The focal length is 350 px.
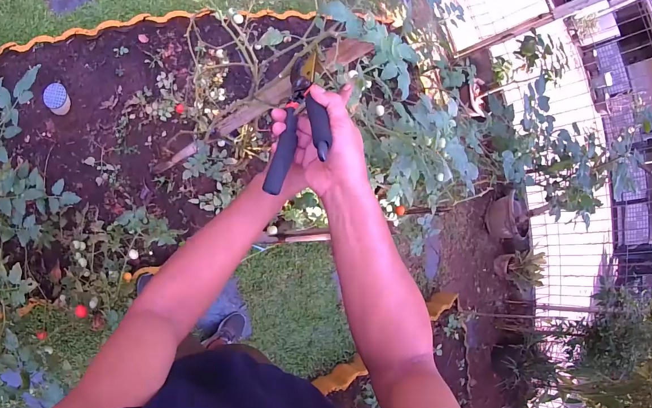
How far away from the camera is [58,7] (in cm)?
102.3

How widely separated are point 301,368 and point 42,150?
5.112ft

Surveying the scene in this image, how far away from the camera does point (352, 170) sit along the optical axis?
37.1 centimetres

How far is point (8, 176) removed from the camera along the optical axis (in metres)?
0.53

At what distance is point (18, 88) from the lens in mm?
475

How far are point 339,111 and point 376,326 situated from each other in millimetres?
251

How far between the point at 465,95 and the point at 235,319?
242.0cm

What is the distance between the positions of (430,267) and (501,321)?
1253 mm

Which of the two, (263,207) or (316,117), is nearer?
(316,117)

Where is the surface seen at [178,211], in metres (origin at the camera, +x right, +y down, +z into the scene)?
(-0.559, 0.038, 1.242)

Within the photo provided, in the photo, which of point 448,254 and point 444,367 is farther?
point 448,254

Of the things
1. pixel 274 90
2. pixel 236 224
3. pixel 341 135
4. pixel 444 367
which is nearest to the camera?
pixel 341 135

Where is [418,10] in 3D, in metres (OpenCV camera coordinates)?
(0.883, -1.656, 2.649)

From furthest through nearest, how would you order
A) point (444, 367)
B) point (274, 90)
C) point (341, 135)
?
point (444, 367)
point (274, 90)
point (341, 135)

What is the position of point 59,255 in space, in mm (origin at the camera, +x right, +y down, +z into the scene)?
(-970, 228, 998)

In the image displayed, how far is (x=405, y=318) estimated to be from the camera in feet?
1.26

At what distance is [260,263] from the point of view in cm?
155.2

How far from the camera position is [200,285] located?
38.0 centimetres

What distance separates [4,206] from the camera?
513 mm

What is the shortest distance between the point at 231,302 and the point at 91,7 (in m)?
1.51

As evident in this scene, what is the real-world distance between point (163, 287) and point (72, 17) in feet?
4.91

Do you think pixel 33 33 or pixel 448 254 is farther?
pixel 448 254

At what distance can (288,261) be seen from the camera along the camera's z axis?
1661mm
